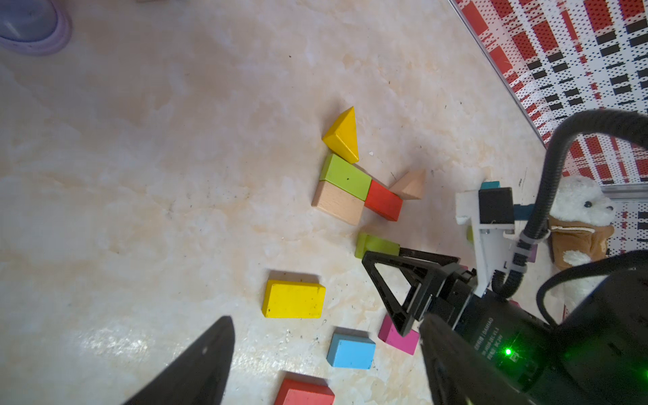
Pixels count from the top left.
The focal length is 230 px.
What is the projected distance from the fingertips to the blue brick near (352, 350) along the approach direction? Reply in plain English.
In the pointing direction, the distance still to close between the jaws and the blue brick near (352, 350) is 3.9 in.
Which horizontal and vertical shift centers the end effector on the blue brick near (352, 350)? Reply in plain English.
To aim the arm at the blue brick near (352, 350), jog it 1.1 in to the right and 6.9 in down.
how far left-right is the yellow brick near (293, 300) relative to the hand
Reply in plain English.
The TCP must translate sideways to align with the yellow brick near (293, 300), by 1.3 in to the left.
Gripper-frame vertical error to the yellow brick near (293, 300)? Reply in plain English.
The up/down move of the end effector in its own frame that lines it up with the yellow brick near (293, 300) is 3.8 in down.
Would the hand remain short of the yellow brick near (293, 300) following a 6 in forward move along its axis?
No.
